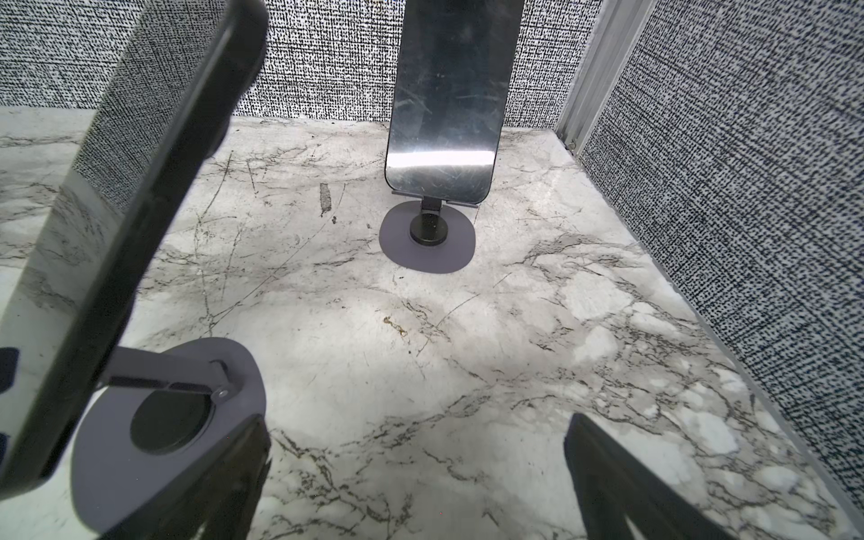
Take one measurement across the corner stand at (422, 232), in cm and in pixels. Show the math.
Physical size ≈ 8.4 cm
Edge pixels: (381, 223), (475, 245)
Apparent size = √((475 − 381)² + (245 − 223)²) = 97 px
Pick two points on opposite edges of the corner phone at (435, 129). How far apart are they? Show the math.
Physical size ≈ 7.2 cm
Edge pixels: (390, 122), (500, 140)
Apparent size = √((500 − 390)² + (140 − 122)²) = 111 px
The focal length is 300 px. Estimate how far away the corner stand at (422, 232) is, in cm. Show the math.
Distance = focal length × physical size / apparent size = 300 × 8.4 / 97 = 26.0 cm
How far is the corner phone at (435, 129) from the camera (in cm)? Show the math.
Distance = focal length × physical size / apparent size = 300 × 7.2 / 111 = 19.5 cm
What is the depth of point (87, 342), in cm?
7.9
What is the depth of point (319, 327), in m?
0.200
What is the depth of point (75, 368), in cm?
8.1
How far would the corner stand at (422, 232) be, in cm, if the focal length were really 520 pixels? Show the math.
Distance = focal length × physical size / apparent size = 520 × 8.4 / 97 = 45.0 cm
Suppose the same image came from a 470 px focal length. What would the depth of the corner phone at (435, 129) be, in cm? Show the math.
Distance = focal length × physical size / apparent size = 470 × 7.2 / 111 = 30.5 cm
